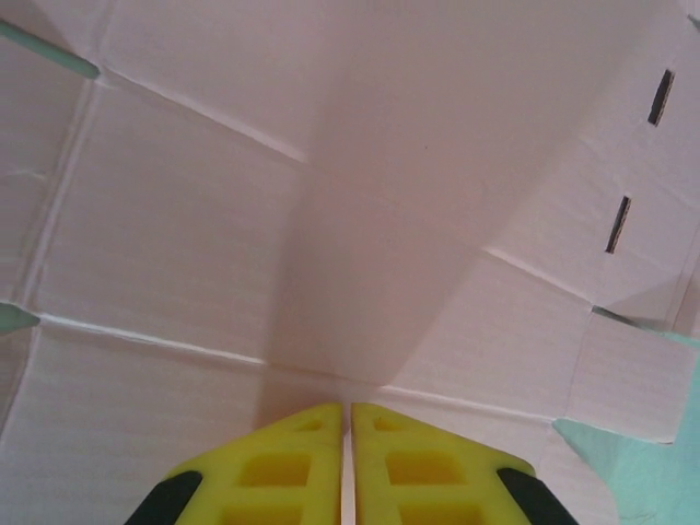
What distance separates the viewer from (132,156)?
0.07 metres

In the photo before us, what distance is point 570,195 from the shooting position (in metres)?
0.13

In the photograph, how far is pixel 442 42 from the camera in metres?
0.10

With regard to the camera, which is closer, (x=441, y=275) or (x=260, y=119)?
(x=260, y=119)

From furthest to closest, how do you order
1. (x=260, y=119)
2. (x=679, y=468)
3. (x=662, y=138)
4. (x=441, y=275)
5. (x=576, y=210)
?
(x=679, y=468), (x=662, y=138), (x=576, y=210), (x=441, y=275), (x=260, y=119)

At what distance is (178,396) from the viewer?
3.12 inches

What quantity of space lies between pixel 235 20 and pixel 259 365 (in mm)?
65

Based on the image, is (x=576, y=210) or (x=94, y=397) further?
(x=576, y=210)

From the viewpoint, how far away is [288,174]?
0.279 feet

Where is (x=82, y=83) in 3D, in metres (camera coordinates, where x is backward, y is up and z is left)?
(-0.066, 0.028, 0.041)

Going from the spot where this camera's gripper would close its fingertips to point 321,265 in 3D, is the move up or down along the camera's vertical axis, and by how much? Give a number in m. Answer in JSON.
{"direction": "up", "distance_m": 0.035}

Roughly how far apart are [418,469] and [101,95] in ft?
0.26

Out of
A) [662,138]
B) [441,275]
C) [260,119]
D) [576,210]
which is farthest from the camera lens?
[662,138]

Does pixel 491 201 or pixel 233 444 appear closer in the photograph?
pixel 233 444

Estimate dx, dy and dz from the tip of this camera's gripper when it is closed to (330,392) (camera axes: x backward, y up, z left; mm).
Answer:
(-3, 7, 4)

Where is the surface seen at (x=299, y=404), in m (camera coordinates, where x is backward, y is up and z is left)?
(-0.092, -0.030, 0.010)

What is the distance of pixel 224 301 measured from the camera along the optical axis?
0.268ft

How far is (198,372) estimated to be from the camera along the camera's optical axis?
0.264 ft

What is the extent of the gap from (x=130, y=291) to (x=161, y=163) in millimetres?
23

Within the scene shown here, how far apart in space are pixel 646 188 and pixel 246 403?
15.5 centimetres

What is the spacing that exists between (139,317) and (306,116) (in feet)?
0.16

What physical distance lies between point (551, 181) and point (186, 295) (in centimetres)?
10.6

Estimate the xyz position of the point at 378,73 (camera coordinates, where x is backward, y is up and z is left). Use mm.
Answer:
(-93, 41, -8)

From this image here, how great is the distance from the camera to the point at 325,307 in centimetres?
9.3

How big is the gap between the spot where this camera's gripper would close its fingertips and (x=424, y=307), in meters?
0.03

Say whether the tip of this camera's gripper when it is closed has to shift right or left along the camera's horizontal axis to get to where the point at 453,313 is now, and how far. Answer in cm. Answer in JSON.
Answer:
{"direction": "right", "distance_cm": 2.8}

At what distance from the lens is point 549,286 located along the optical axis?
132 mm
